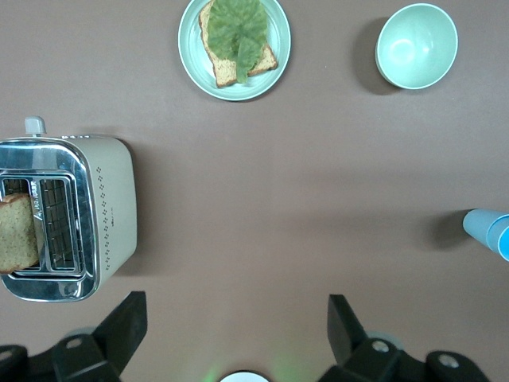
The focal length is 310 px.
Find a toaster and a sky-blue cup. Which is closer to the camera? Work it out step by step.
Toaster: pixel (76, 178), depth ≈ 43.6 cm
Sky-blue cup: pixel (487, 226), depth ≈ 55.6 cm
Depths: 43.6 < 55.6
Closer: toaster
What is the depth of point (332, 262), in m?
0.649
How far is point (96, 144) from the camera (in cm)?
49.7
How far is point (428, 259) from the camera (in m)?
0.648
